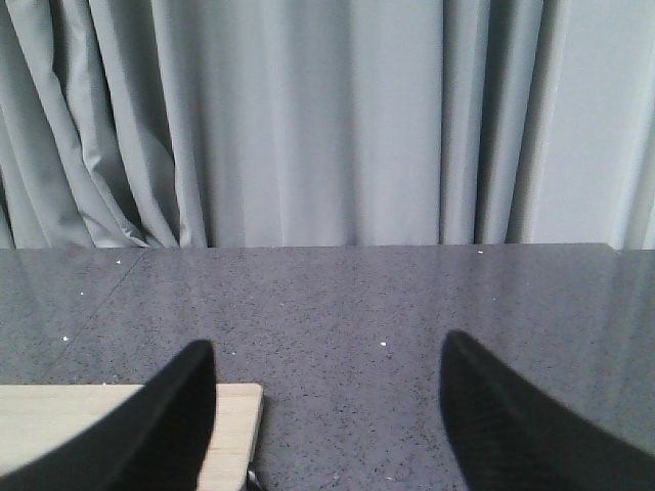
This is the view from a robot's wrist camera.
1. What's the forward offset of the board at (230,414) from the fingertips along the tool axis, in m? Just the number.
0.230
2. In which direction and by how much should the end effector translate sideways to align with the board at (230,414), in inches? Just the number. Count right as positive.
-3.1
